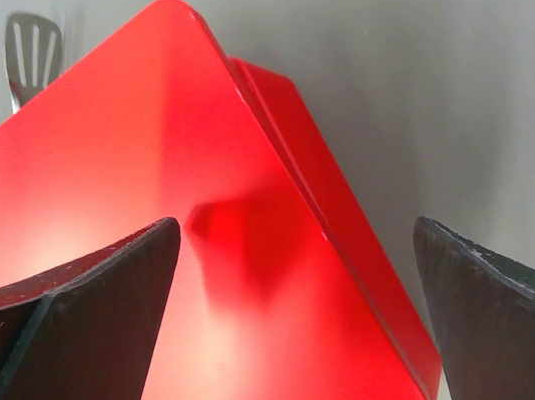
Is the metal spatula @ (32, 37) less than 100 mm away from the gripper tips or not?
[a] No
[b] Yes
[a]
